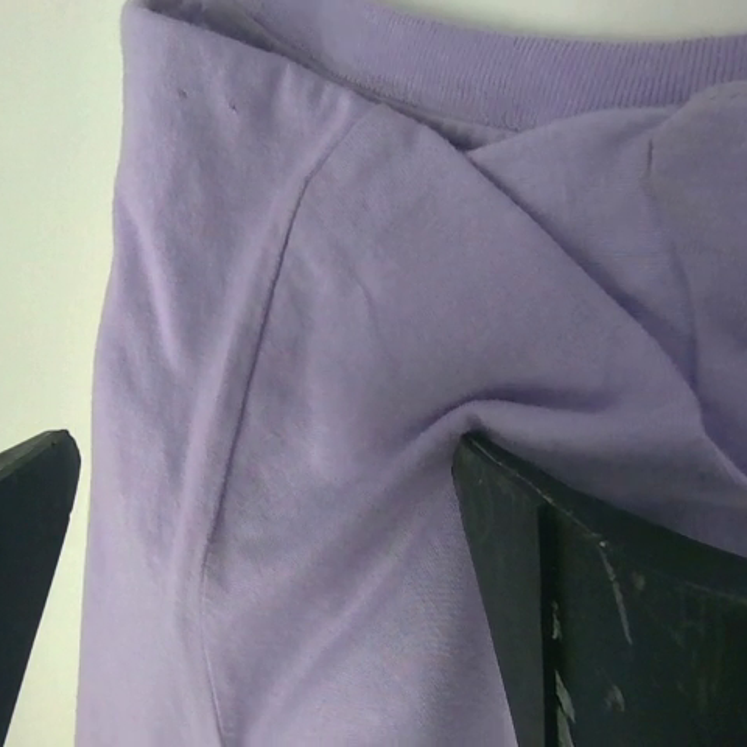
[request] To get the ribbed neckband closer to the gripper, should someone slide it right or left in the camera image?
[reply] left
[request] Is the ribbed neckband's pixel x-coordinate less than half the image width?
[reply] no
